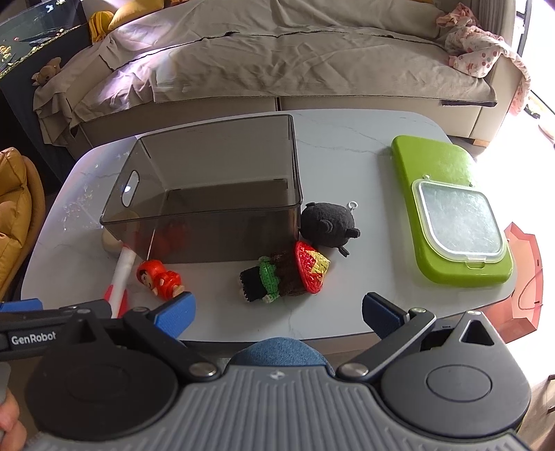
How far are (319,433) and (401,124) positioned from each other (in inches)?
29.25

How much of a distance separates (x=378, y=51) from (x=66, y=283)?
135.9cm

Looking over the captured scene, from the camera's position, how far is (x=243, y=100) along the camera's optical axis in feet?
3.28

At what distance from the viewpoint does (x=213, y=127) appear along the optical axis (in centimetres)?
41.4

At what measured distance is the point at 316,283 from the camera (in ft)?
1.14

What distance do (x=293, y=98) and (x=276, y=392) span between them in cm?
113.9

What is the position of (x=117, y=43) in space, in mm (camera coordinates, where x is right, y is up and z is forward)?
(-1043, 1245, 1073)

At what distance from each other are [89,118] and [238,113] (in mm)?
794

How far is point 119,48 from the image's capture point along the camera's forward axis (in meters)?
1.11

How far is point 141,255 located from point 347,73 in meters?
0.99

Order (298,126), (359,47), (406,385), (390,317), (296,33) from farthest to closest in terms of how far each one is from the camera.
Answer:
(296,33)
(359,47)
(298,126)
(390,317)
(406,385)

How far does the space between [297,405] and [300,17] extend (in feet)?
5.41

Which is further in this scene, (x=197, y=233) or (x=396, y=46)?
(x=396, y=46)

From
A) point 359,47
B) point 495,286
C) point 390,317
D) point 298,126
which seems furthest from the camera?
point 359,47

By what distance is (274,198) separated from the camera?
1.600 feet

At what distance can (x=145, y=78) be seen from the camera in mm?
898

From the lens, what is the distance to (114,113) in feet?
3.17

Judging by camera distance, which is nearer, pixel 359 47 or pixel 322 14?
pixel 359 47

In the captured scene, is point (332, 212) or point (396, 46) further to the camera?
point (396, 46)

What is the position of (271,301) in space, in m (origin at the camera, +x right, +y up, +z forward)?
(-0.010, -0.094, 0.357)

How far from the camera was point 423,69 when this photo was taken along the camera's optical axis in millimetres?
824

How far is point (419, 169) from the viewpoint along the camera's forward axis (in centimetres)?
47.1

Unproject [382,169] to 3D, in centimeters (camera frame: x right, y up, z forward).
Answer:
(22.6, 14.2, 51.5)
